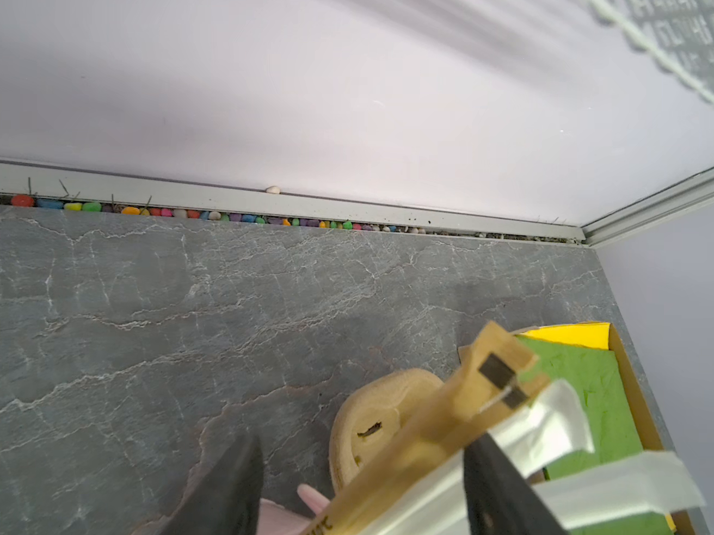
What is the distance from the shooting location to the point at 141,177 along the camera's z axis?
276 mm

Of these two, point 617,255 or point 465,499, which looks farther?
point 617,255

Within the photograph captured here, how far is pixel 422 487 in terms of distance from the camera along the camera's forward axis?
0.326 ft

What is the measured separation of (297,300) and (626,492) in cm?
22.5

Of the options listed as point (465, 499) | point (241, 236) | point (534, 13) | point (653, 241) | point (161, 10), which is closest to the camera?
point (465, 499)

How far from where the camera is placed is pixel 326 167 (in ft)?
1.050

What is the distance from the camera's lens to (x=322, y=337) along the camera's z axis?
0.293 metres

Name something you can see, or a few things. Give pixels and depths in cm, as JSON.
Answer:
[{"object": "brown wrapped stick", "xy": [450, 429], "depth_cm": 8.7}]

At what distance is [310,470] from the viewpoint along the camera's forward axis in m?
0.257

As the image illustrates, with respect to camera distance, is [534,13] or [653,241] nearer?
[534,13]

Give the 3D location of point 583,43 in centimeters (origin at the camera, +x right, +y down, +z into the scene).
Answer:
(15.9, -14.7, 24.7)

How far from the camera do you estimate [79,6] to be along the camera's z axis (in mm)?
160

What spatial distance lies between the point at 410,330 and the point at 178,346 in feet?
0.634

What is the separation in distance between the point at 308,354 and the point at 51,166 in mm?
217

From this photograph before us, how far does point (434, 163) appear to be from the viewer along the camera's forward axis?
35.3 cm

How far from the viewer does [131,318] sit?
0.232 metres

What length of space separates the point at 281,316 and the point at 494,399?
0.218 metres

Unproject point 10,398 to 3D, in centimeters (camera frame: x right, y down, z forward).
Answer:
(-17.9, 6.3, 19.4)
